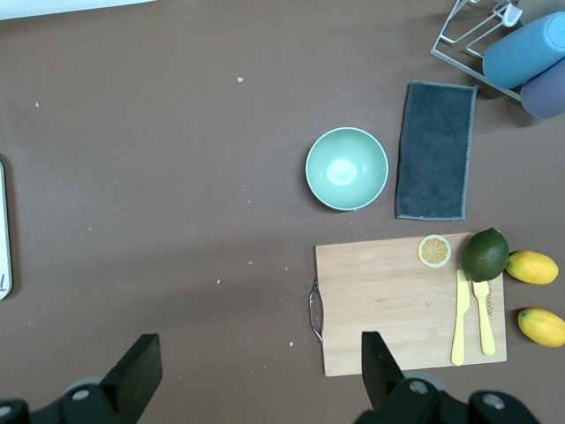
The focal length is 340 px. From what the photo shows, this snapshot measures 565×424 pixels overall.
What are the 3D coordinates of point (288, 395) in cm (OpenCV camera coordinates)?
(0.7, 32.8, 61.3)

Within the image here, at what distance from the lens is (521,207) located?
0.60m

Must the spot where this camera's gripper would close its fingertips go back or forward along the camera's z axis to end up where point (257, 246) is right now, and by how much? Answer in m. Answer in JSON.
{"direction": "forward", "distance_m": 0.437}

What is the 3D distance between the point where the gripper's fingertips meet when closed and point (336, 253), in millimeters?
438

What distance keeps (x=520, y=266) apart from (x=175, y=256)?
0.59 m

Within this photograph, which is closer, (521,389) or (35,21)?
(35,21)

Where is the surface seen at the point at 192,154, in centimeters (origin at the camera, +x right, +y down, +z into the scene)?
(-16.0, -10.3, 59.1)

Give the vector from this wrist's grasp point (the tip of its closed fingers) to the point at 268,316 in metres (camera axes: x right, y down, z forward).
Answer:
(-0.017, 0.124, 0.443)

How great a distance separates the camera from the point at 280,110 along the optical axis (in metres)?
0.59

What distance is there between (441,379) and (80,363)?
650mm

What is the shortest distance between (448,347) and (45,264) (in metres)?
0.73

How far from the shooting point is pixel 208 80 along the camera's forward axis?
58.4cm

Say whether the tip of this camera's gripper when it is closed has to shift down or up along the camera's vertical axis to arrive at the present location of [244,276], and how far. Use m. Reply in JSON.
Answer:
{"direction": "down", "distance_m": 0.051}

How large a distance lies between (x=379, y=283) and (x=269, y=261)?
19.5 centimetres

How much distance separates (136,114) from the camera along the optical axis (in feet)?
1.92

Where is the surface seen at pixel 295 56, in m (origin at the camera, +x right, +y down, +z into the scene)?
(0.018, -0.269, 0.583)

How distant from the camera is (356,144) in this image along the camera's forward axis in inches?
22.25

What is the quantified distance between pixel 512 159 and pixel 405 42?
0.28m

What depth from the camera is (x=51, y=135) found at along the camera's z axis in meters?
0.59

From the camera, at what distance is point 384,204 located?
598 mm

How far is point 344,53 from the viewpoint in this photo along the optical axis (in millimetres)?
583

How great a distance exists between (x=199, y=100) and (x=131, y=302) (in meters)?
0.38

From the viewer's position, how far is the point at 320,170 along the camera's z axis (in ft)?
1.89
